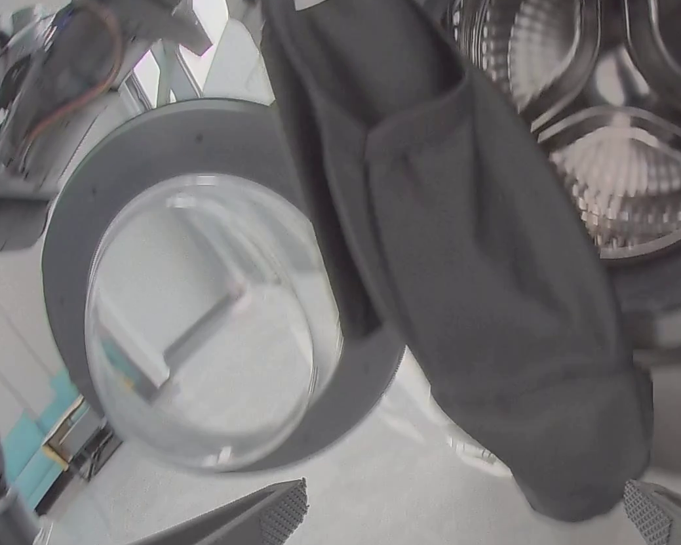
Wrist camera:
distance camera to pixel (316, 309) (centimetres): 36.7
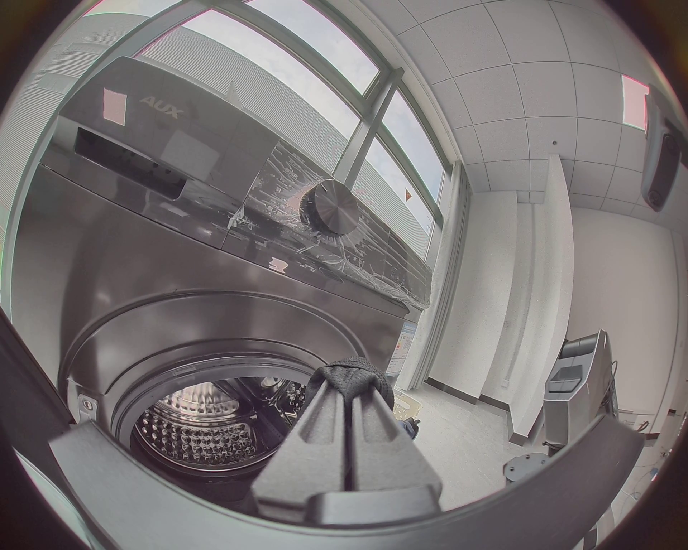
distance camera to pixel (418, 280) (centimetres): 32.7
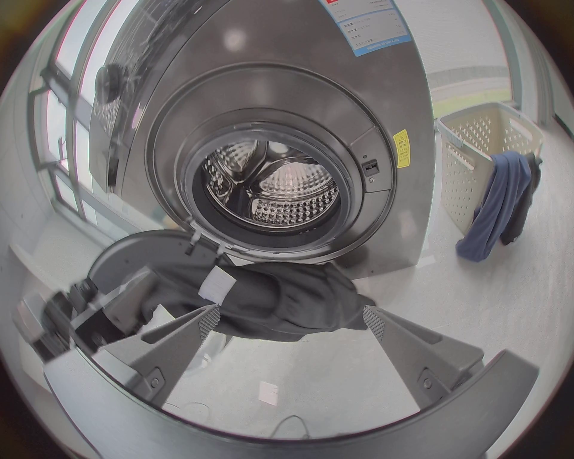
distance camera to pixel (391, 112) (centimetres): 12.2
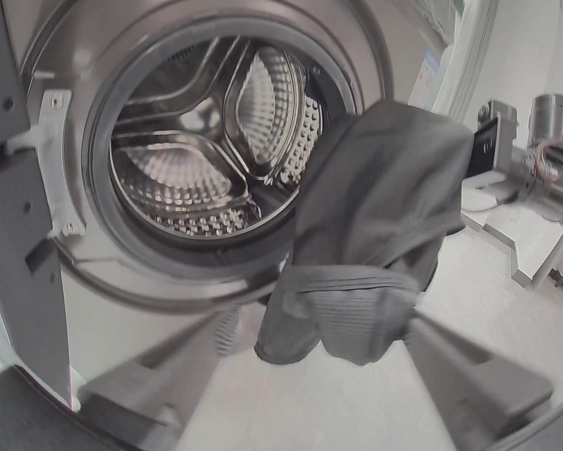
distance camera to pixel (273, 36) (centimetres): 14.6
